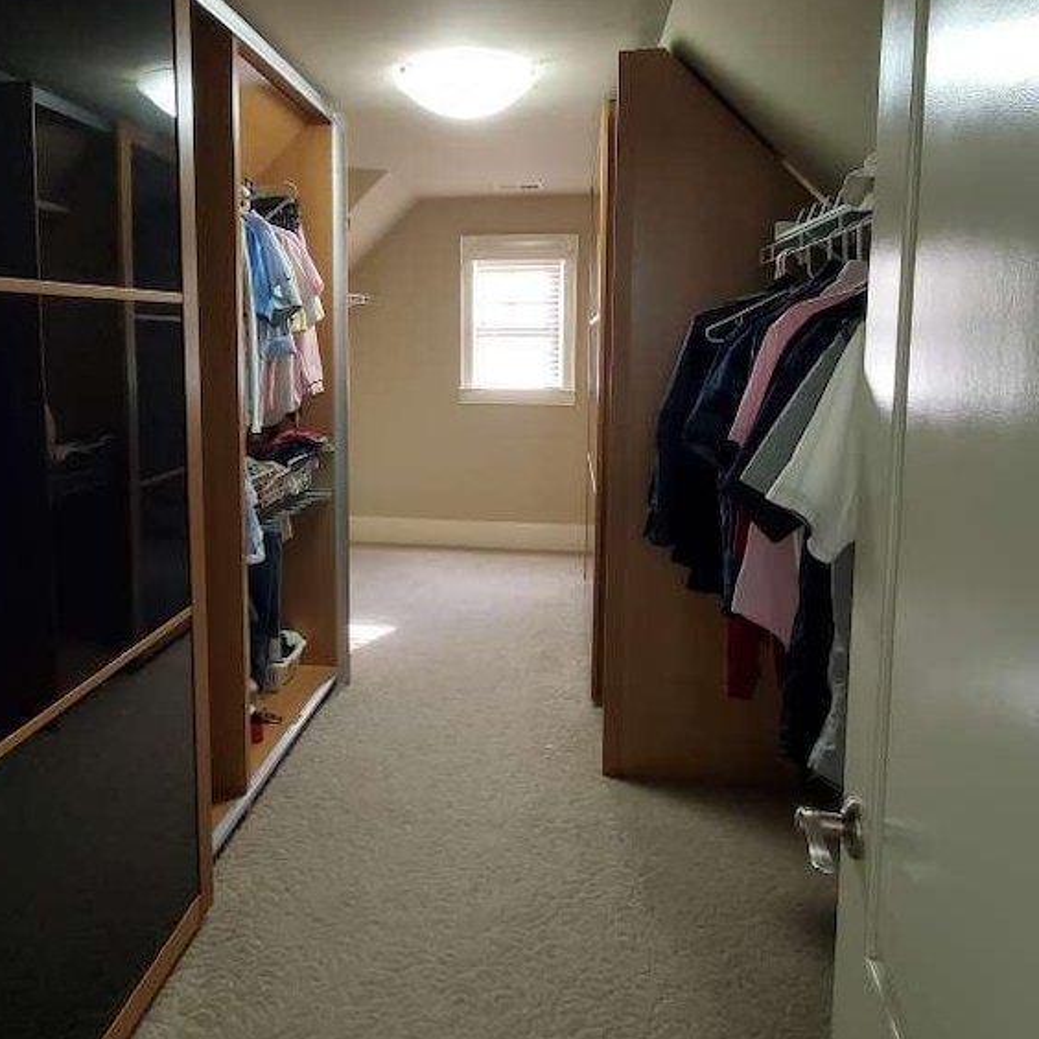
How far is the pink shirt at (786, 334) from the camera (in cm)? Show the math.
Edges: (861, 263), (728, 437)
True span ≈ 44.7 cm
Apparent span = √((861 − 728)² + (437 − 263)²) = 219 px
Focal length ≈ 830 px
Depth = focal length × true span / apparent span = 830 × 44.7 / 219 = 169.4 cm
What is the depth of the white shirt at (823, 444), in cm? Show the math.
Edges: (851, 336), (838, 560)
True span ≈ 34.0 cm
Apparent span = √((851 − 838)² + (560 − 336)²) = 224 px
Depth = focal length × true span / apparent span = 830 × 34.0 / 224 = 126.0 cm
